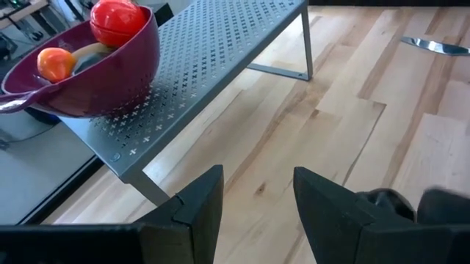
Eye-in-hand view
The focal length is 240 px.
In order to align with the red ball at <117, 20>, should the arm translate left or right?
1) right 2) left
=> 2) left
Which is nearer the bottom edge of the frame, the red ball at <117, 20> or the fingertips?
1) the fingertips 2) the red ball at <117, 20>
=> 1) the fingertips
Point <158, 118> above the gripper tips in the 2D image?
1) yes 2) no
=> 1) yes
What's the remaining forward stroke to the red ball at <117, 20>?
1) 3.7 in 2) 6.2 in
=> 2) 6.2 in
